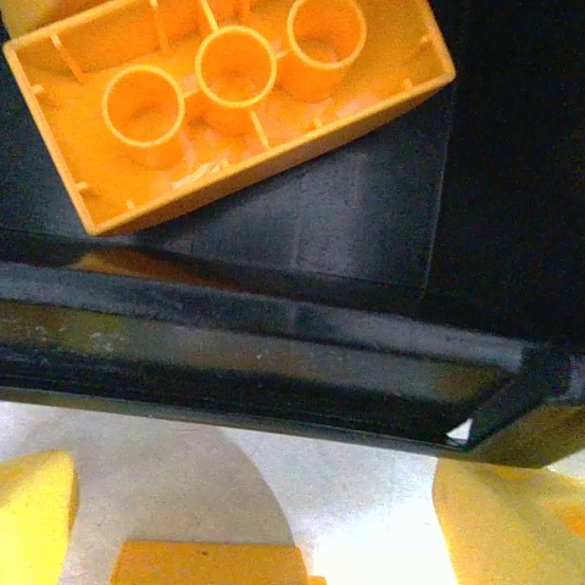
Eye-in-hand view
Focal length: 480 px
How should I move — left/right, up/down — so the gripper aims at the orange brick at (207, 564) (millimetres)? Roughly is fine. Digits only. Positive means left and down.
[10, 21]

